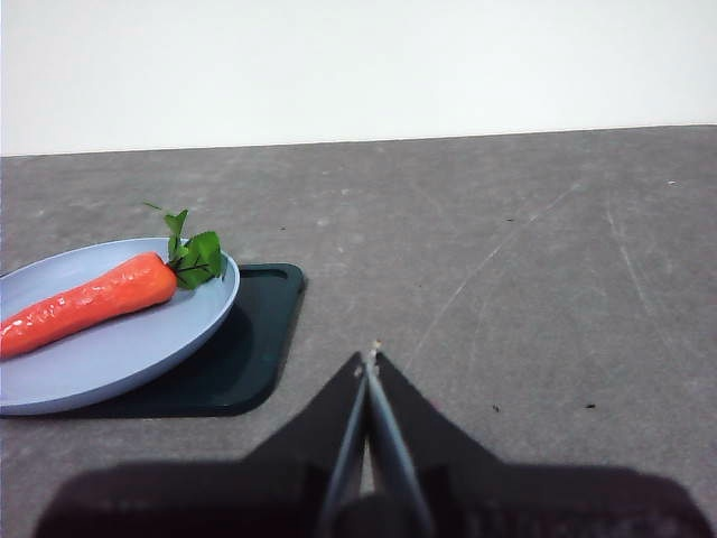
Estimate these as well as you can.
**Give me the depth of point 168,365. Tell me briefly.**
I'd say 29.9 centimetres.

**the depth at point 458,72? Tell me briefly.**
Looks like 69.4 centimetres.

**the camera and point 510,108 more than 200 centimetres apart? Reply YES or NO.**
NO.

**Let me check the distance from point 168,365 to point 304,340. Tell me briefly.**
I'd say 8.9 centimetres.

